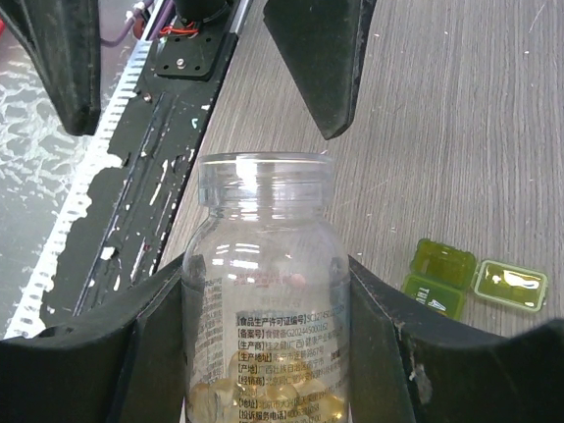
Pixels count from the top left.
### Compute the depth of the surface at (161,326) in camera coordinates. Use m.
0.097

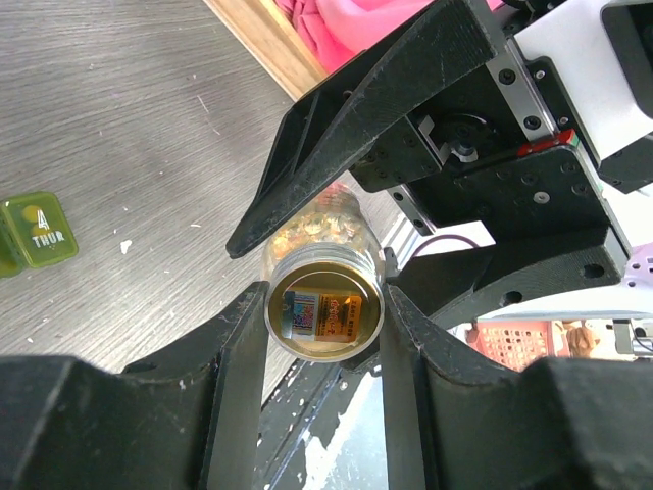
### Compute the depth of the surface at (2,185) in camera coordinates. Use m.
0.230

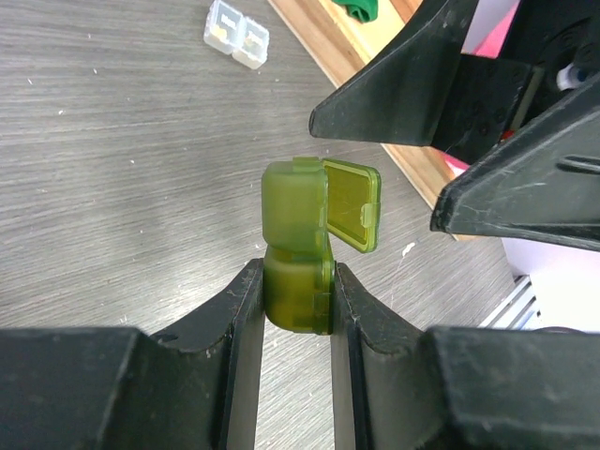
### Compute the depth of the surface at (597,265) in camera coordinates. Use m.
0.617

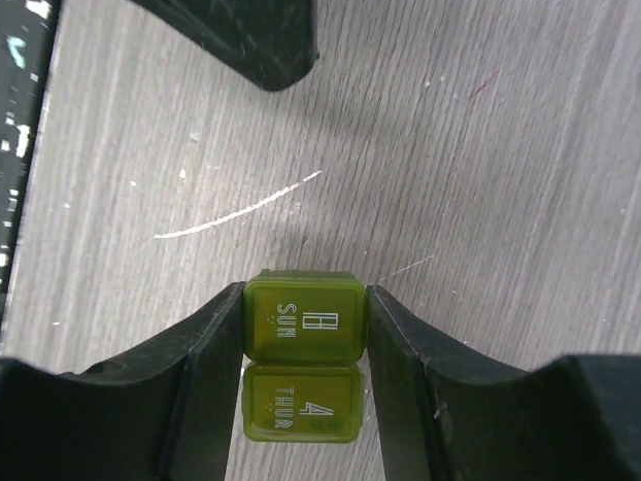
### Compute the depth of the surface at (515,23) in camera coordinates. Use m.
0.170

